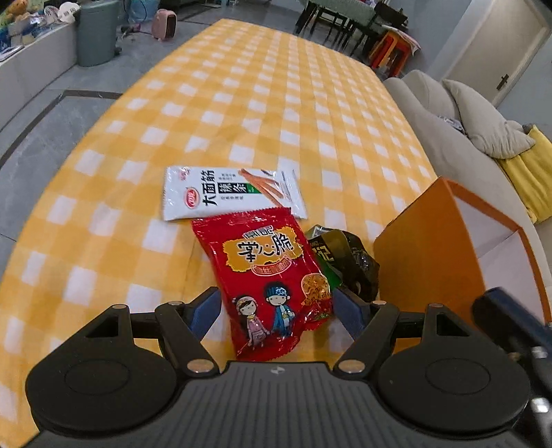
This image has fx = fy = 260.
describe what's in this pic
A dark gripper reaches over a table with a yellow and white checked cover, where a few shiny packets lie near an open cardboard box.

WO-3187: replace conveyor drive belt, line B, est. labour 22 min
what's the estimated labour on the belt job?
22 min

For this image, determine the depth of the table located at 276,103.
Maybe 37.9 cm.

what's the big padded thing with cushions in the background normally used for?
sitting or lounging

i need the depth for the box located at 431,262
18.1 cm.

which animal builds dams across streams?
the beaver

What is the depth value of the surface at 256,225?
20.9 cm.

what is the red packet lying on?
The red packet is on the table with the checked cover.

